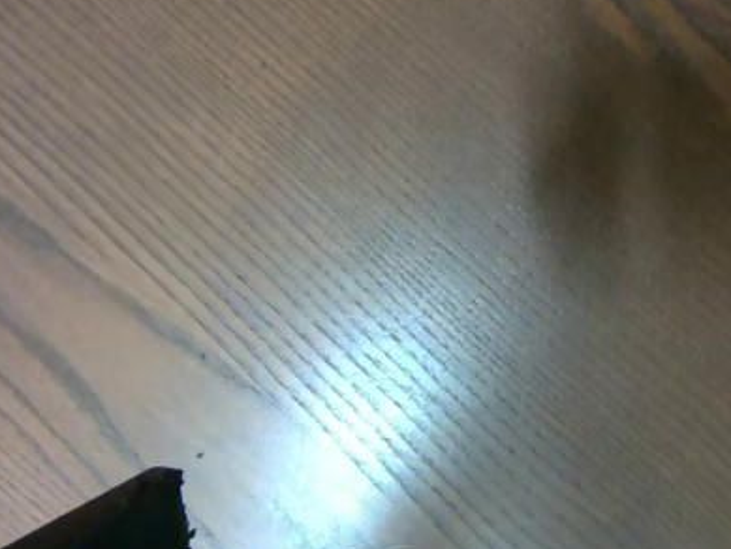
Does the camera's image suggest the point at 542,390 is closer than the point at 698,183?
No

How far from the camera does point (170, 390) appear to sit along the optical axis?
258mm

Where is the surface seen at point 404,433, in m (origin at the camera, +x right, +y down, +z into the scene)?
(0.015, 0.059, 0.228)

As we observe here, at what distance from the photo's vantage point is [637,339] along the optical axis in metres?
0.196

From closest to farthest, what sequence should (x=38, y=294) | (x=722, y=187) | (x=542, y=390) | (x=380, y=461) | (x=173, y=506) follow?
(x=173, y=506), (x=722, y=187), (x=542, y=390), (x=380, y=461), (x=38, y=294)

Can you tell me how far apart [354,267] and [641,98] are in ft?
0.374

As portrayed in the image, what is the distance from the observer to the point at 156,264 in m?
0.251

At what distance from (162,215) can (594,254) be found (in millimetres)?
161

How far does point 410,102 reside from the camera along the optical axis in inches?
8.25

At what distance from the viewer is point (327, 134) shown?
22.1 centimetres

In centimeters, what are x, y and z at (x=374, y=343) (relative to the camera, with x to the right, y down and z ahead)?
(0.4, 2.5, 22.7)

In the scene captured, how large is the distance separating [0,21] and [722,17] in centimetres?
26.0

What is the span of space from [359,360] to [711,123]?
0.478ft

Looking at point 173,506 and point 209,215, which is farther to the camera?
point 209,215

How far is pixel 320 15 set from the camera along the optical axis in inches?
8.48

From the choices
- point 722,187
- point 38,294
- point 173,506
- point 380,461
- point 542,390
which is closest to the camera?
point 173,506

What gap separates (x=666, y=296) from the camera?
191 millimetres

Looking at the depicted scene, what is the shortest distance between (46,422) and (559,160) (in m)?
0.236

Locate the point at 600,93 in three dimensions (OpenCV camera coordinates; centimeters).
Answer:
(7.6, -5.9, 18.9)

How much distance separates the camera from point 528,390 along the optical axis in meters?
0.211

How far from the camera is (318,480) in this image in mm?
243

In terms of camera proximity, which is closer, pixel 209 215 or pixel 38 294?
pixel 209 215

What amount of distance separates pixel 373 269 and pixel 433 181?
0.039 m
